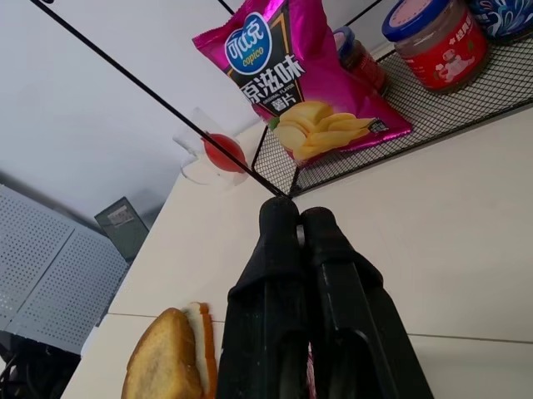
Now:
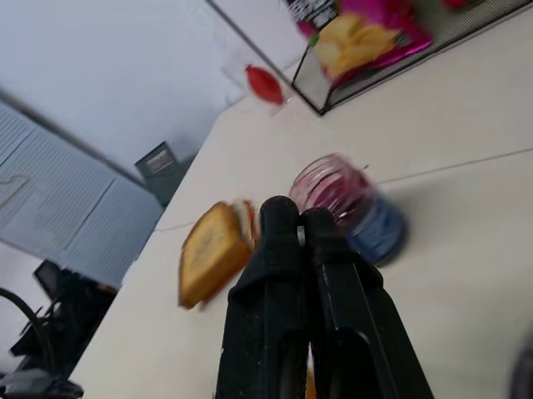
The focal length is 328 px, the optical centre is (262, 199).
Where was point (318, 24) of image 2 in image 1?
[277, 108]
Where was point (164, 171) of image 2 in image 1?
[126, 225]
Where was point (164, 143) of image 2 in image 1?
[124, 198]
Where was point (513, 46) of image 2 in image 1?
[517, 157]
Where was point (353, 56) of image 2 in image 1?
[321, 142]
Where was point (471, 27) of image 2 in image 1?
[459, 119]
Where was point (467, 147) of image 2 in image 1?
[478, 307]
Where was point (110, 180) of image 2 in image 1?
[69, 232]
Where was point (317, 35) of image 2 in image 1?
[277, 118]
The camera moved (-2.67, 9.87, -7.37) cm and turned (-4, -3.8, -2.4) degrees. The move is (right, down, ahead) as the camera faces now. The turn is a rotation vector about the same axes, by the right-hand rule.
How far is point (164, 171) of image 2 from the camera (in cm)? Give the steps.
Same point in image 1: (126, 225)
Lens distortion: small
Corrected for the turn = (126, 225) rotated by (4, 3.8, 2.4) degrees = (151, 197)
Disparity in y = 197 - 171 = 26 px
Pixels from centre = 197 - 199 = -2 px
Depth = (focal length * move down - pixels from centre * move ahead) / disparity = (328 * 9.87 - (-2) * (-7.37)) / 26 = (3237.36 - 14.74) / 26 = 3222.62 / 26 = 123.9 cm
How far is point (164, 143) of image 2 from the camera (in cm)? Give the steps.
Same point in image 1: (124, 198)
Lens distortion: small
Corrected for the turn = (124, 198) rotated by (4, 3.8, 2.4) degrees = (149, 170)
Disparity in y = 170 - 143 = 27 px
Pixels from centre = 170 - 199 = -29 px
Depth = (focal length * move down - pixels from centre * move ahead) / disparity = (328 * 9.87 - (-29) * (-7.37)) / 27 = (3237.36 - 213.73) / 27 = 3023.63 / 27 = 112.0 cm
